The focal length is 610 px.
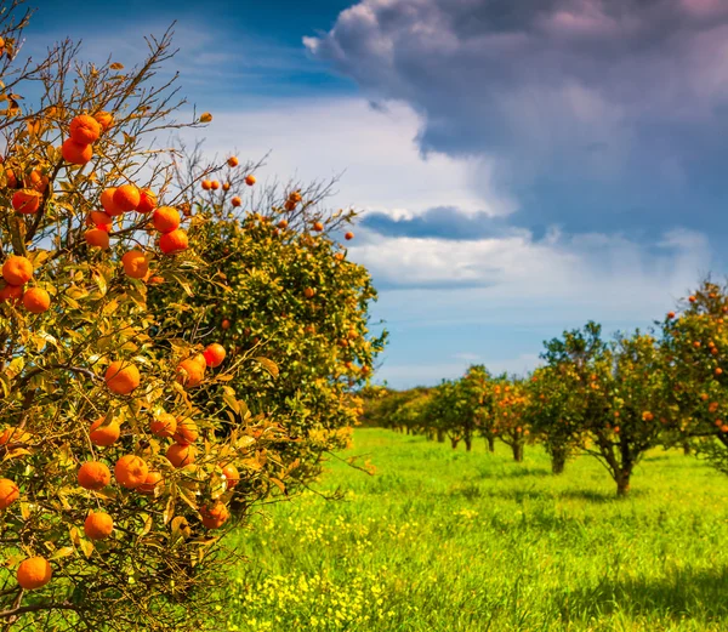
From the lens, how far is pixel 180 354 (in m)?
2.99

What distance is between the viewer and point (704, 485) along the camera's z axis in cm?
1931

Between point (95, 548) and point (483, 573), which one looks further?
point (483, 573)

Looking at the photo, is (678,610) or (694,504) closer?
(678,610)

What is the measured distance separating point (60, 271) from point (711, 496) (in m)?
18.5

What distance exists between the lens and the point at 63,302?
2807 millimetres

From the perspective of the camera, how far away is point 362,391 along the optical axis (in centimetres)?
868

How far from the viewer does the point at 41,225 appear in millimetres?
3227

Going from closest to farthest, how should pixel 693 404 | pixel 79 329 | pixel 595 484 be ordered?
pixel 79 329
pixel 693 404
pixel 595 484

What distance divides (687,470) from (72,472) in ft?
85.7

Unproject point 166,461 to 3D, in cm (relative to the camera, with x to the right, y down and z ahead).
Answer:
(-87, 64, 269)

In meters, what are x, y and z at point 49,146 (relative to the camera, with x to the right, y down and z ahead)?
(-1.53, -0.83, 2.96)

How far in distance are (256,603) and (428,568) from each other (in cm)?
248

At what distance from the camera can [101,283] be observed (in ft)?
8.63

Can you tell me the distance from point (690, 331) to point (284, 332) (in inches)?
313

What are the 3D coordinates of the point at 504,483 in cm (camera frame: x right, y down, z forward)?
(407, 486, 1767)

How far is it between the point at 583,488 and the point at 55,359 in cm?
1653

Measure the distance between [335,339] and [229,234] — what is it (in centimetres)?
184

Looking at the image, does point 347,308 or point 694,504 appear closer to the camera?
point 347,308

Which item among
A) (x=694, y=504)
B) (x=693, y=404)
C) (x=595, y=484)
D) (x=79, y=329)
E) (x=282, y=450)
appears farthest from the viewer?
(x=595, y=484)

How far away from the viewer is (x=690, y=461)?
2750cm

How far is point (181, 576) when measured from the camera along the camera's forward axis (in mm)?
3287

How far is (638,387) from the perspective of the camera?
49.5ft
